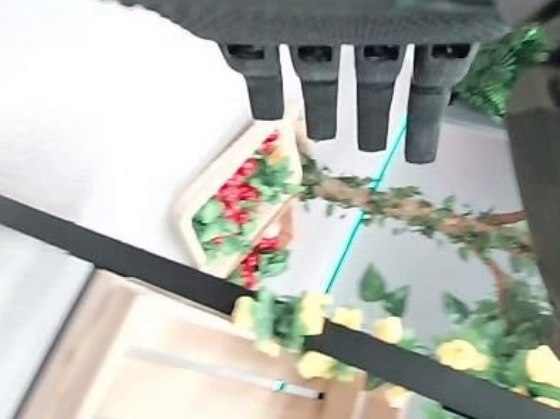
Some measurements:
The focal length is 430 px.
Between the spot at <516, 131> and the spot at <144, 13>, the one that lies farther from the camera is the spot at <144, 13>.
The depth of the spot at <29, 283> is 73 centimetres.
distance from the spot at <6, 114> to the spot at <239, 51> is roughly 62 centimetres
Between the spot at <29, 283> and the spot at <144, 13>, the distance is 47 centimetres.
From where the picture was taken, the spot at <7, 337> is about 73 centimetres away.
